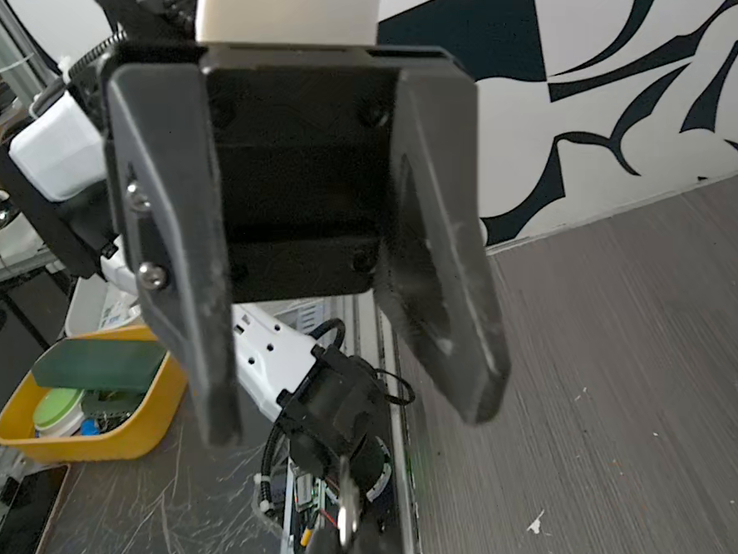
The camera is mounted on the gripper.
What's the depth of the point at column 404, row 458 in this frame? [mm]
561 mm

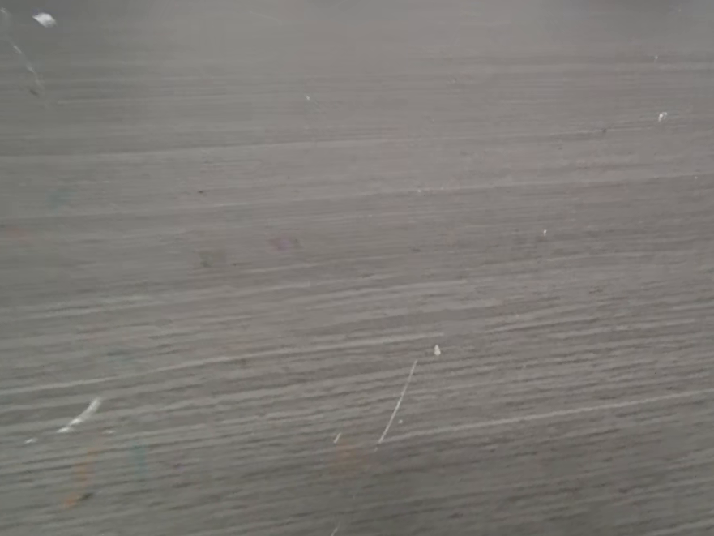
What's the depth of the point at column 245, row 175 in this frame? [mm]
242 mm

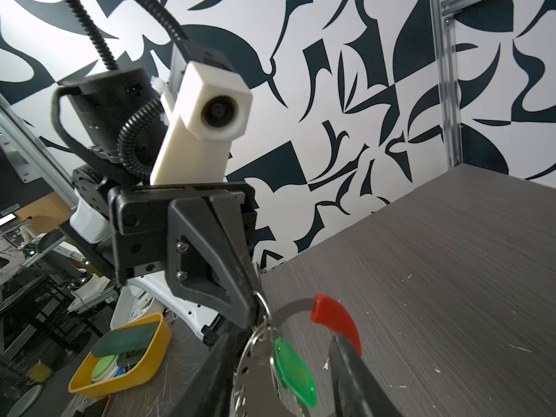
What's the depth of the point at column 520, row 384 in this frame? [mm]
300 mm

